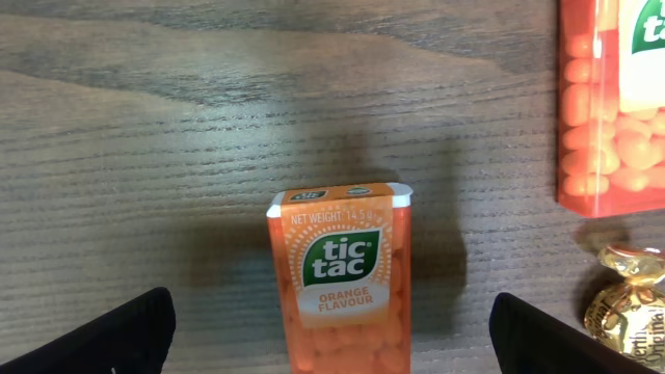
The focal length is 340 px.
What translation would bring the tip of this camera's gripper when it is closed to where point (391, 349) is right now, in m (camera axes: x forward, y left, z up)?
(0.003, -0.019, -0.012)

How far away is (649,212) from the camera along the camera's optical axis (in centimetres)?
10.6

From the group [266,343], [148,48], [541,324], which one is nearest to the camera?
[541,324]

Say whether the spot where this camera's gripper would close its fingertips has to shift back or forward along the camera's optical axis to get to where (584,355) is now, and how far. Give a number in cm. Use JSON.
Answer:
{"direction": "back", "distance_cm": 3.4}

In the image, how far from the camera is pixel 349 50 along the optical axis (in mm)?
94

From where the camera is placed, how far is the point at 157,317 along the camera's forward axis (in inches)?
3.62

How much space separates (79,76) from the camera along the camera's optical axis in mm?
95

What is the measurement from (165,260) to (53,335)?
49 mm

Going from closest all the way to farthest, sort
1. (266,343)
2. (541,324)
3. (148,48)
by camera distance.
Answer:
(541,324)
(148,48)
(266,343)

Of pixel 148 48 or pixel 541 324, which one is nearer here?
pixel 541 324

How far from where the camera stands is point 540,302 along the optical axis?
11.3 cm

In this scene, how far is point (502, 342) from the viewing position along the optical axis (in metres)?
0.086

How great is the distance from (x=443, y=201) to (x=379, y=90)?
3.9cm

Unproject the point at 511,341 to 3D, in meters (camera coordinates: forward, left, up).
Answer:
(0.082, -0.046, -0.038)

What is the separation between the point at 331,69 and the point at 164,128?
2.03 inches

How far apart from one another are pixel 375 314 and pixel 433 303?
0.028m

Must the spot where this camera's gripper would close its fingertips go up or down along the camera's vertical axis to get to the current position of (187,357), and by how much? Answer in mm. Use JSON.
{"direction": "down", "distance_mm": 23}

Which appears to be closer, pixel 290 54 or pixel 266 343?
pixel 290 54

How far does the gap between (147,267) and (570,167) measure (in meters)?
0.133

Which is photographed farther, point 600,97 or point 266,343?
point 266,343

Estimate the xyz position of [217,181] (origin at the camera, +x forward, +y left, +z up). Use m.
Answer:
(0.102, 0.033, 0.002)

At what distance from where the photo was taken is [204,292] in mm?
110

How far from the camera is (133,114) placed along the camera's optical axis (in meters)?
0.097

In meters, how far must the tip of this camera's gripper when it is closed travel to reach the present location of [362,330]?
0.012

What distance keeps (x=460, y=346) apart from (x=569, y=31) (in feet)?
0.336

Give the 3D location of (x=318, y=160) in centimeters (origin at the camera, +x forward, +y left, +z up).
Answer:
(10.1, 0.2, 0.8)

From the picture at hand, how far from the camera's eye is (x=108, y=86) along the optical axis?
96 millimetres
